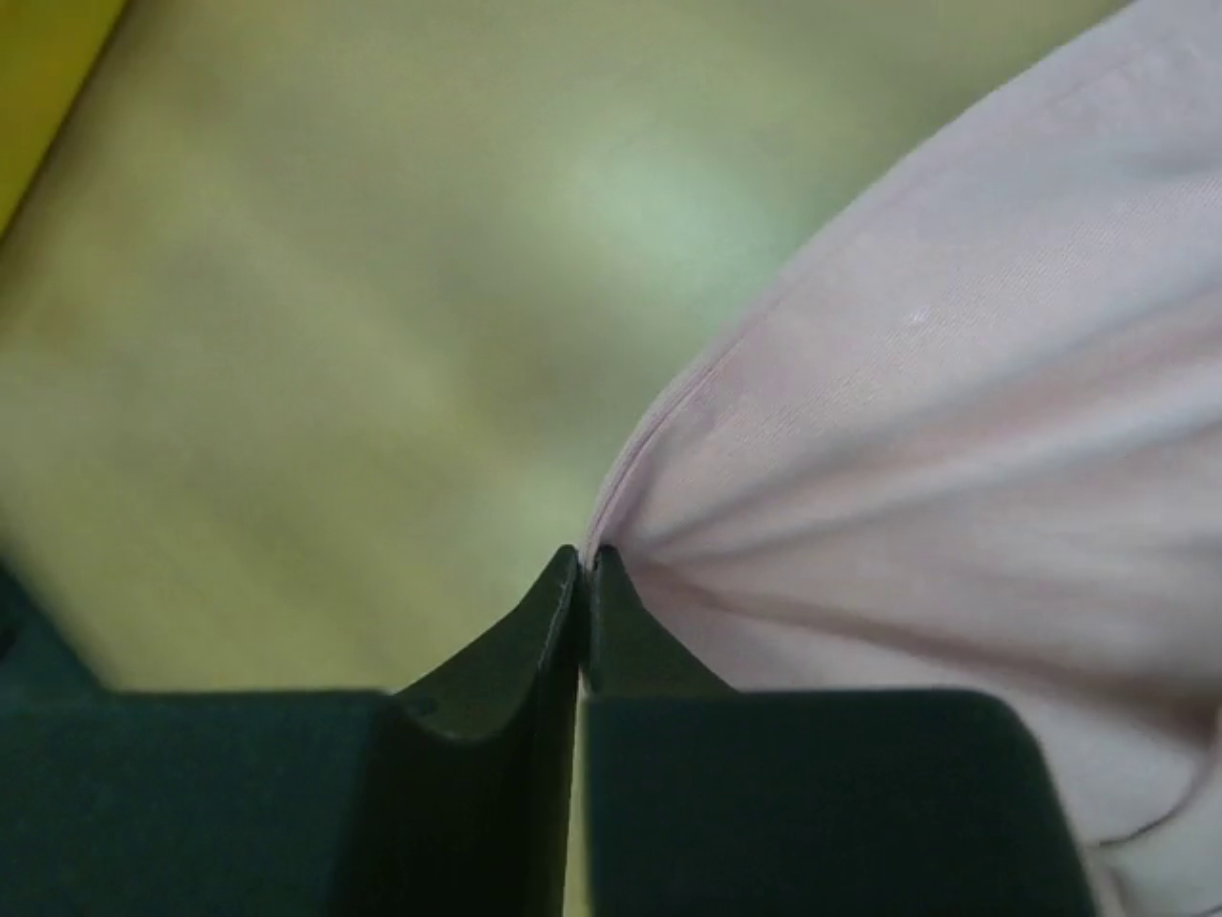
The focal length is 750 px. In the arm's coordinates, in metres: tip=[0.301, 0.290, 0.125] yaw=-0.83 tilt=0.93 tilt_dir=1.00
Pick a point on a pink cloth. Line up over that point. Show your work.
Pink cloth: at (940, 472)
Spot straight below the gripper: (706, 524)
Offset right in the image ≈ 0.073 m
Offset up in the image ≈ 0.016 m
Image right, in the arm's axes = (cos(yaw), sin(yaw)) = (cos(-0.83), sin(-0.83)) = (0.675, -0.738)
Image up, in the arm's axes = (-sin(yaw), cos(yaw)) = (0.738, 0.675)
Move = offset right · image right + offset up · image up = 0.073 · (0.675, -0.738) + 0.016 · (0.738, 0.675) = (0.061, -0.043) m
New position = tip + move = (0.301, 0.290) + (0.061, -0.043) = (0.362, 0.247) m
Length of the move = √(0.061² + (-0.043)²) = 0.075 m
Already lined up (within 0.02 m)? 0.075 ≥ 0.02, so no
